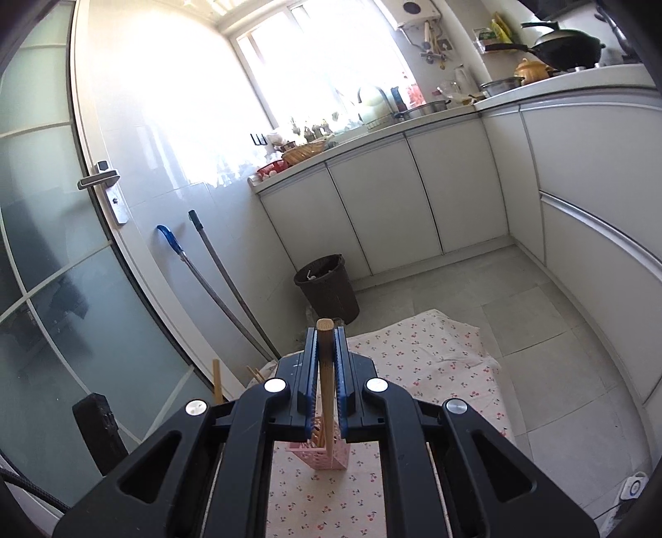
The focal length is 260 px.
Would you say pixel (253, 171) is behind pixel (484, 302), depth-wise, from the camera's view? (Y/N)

Y.

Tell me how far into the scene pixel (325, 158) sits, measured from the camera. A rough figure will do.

About 1122mm.

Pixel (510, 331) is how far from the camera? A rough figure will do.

About 724mm.

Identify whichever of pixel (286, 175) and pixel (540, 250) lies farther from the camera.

Pixel (286, 175).

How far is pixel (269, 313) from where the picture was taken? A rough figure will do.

About 1114mm.

